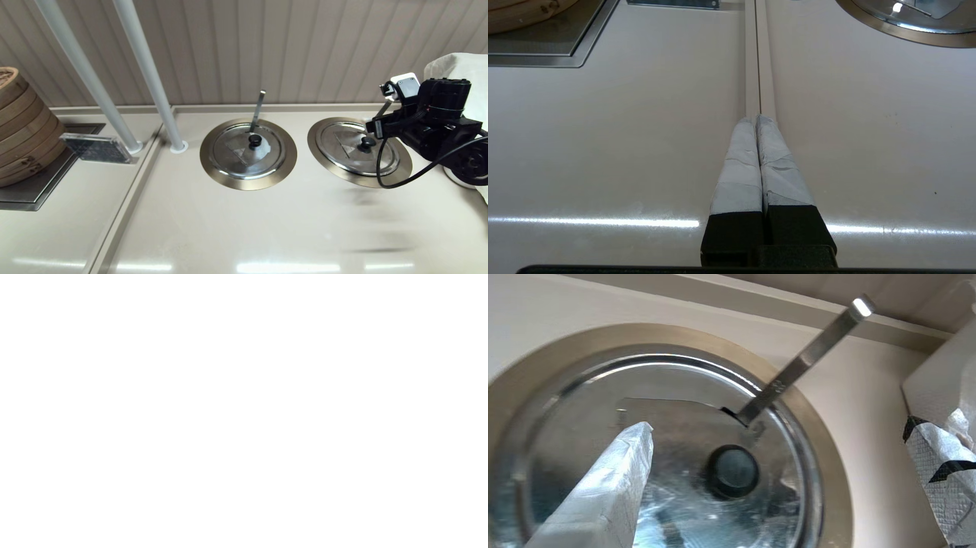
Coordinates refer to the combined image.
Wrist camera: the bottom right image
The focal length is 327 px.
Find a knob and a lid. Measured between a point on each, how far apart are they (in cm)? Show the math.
Knob: pixel (732, 471), depth ≈ 25.3 cm
Lid: pixel (672, 543), depth ≈ 22.7 cm
Difference across the image ≈ 6.3 cm
Depth difference = 25.3 - 22.7 = 2.6 cm
Distance = sqrt(difference across the image^2 + depth difference^2) = sqrt(6.3^2 + 2.6^2) = 6.8 cm
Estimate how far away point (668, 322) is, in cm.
31.3
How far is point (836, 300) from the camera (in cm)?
39.3
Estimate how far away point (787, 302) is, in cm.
35.6
